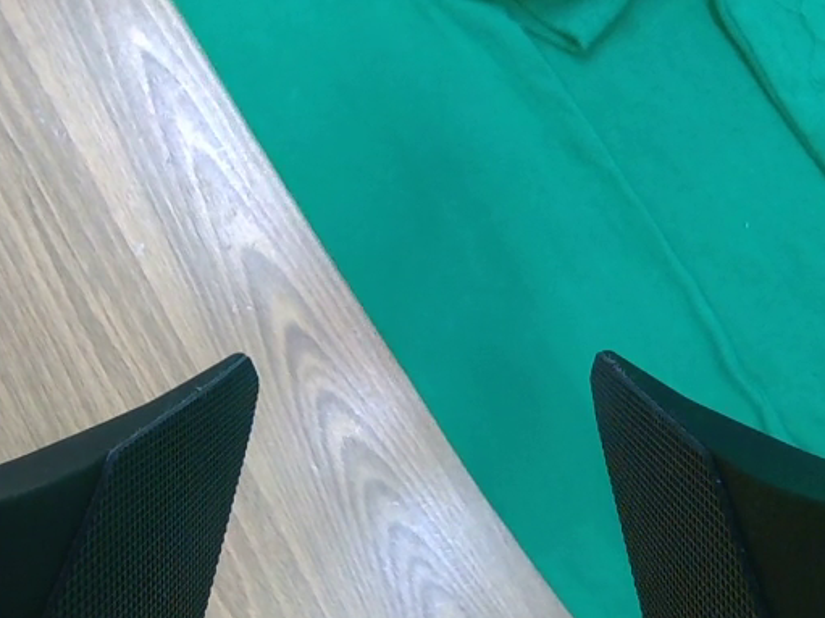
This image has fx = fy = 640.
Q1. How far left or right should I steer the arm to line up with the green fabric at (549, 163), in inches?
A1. 1.8 inches right, more or less.

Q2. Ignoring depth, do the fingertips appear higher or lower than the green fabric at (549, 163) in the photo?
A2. In the photo, the fingertips appear lower than the green fabric at (549, 163).

